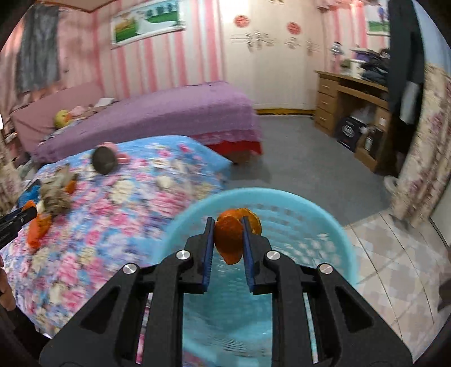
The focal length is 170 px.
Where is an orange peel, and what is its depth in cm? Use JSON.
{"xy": [229, 239], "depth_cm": 11.1}
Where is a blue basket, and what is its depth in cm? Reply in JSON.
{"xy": [332, 234], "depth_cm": 19.9}
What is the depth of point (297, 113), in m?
2.396
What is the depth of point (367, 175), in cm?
107.3
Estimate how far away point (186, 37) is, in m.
2.061
